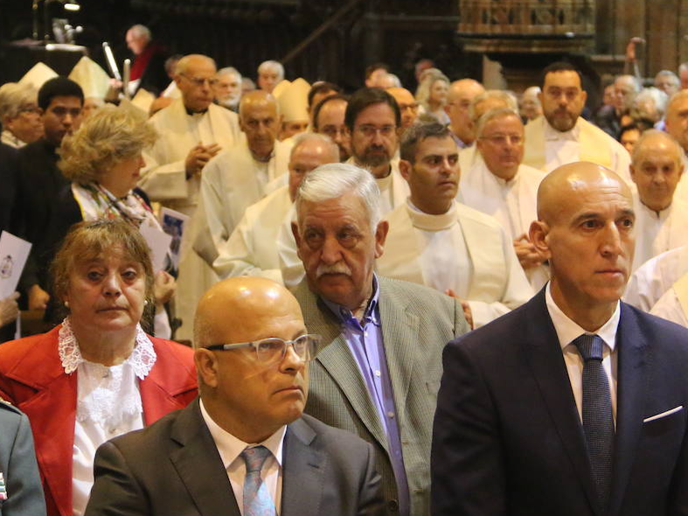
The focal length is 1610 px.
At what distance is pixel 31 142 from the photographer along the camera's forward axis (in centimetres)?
816

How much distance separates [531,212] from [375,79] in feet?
13.7

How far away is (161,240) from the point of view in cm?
635

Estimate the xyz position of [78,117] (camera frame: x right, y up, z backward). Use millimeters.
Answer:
(-1266, 668, -7647)

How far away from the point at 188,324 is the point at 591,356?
5.10 m

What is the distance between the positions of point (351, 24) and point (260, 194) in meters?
9.86

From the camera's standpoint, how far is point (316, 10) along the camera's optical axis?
1999 cm

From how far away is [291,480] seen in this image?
3.44 meters

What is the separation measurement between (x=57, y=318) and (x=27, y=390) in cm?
82

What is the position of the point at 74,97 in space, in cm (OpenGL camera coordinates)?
(-127, 76, -757)

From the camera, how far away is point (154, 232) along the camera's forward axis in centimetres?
633

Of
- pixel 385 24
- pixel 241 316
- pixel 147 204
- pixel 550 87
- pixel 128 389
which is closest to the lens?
pixel 241 316

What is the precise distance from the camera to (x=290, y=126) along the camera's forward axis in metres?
10.0

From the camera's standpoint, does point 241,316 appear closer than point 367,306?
Yes

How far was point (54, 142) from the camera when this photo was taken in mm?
7342

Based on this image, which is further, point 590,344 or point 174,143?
point 174,143

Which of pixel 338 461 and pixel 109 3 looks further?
pixel 109 3

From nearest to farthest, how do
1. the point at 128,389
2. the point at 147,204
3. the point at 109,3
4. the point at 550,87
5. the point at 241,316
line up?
the point at 241,316 → the point at 128,389 → the point at 147,204 → the point at 550,87 → the point at 109,3

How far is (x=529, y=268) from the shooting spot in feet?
22.0

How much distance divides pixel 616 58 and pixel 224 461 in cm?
1114

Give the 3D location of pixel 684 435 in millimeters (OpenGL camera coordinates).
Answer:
(753, -394, -3597)

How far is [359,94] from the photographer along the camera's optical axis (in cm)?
718

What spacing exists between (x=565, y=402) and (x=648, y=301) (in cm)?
228
